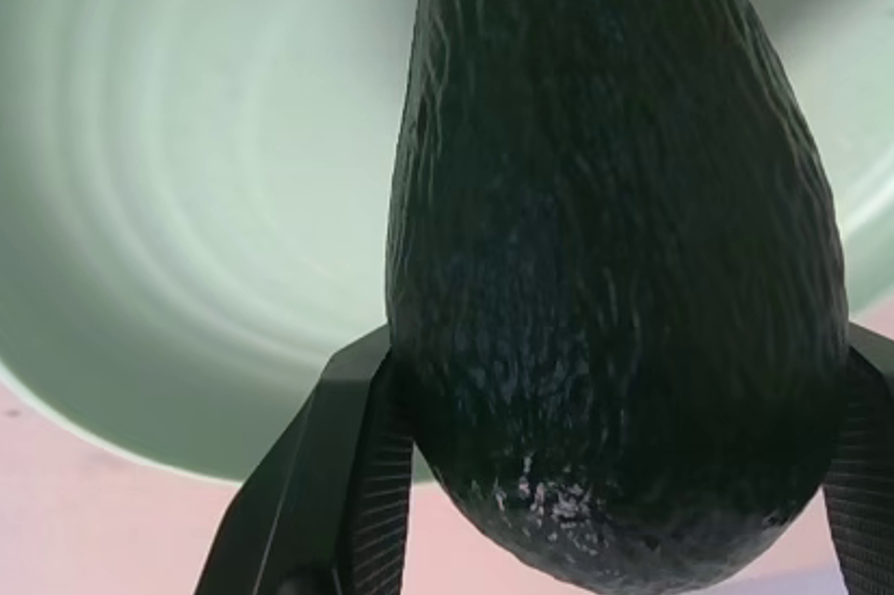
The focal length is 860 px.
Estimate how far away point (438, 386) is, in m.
0.098
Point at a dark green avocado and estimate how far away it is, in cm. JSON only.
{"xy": [620, 301], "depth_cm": 8.8}
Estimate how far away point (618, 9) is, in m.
0.090
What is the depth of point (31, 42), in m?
0.116
